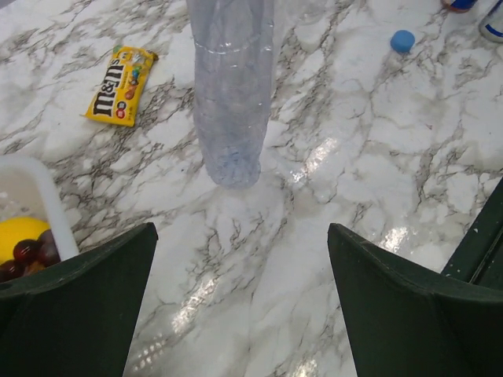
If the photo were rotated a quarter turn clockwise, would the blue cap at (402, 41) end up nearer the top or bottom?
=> Bottom.
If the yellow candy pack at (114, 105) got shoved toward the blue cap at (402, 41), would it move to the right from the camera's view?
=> Yes.
